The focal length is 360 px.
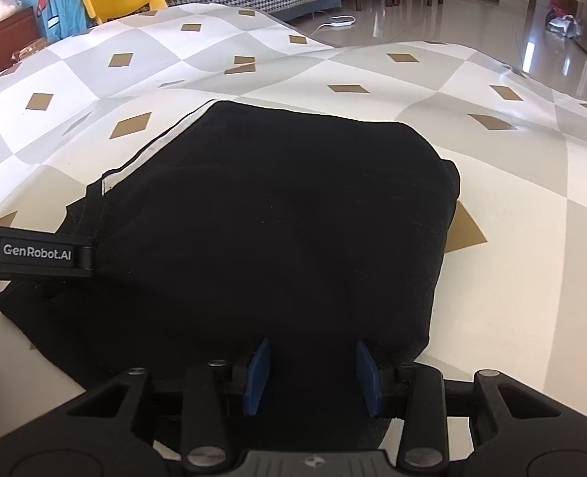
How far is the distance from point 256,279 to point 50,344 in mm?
130

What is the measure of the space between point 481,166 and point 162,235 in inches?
9.84

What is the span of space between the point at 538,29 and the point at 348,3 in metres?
1.833

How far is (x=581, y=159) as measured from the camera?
11.16 inches

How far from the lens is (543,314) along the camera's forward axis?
0.174 metres

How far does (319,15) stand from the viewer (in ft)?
5.974

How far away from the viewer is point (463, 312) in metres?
0.182

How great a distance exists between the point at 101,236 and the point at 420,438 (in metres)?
0.193

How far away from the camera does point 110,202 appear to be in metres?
0.226

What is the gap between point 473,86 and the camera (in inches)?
18.03

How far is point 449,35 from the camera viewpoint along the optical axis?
1.758m

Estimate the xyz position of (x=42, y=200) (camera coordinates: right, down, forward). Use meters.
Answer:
(-0.242, -0.040, 0.294)

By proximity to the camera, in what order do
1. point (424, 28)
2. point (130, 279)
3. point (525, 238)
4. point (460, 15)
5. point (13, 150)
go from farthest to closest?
point (460, 15) > point (424, 28) > point (13, 150) > point (525, 238) > point (130, 279)

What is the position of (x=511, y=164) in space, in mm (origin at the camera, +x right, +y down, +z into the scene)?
(187, -67, 276)

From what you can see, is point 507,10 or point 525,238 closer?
point 525,238

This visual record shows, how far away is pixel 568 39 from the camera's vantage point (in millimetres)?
2166

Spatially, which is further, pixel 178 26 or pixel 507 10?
pixel 507 10
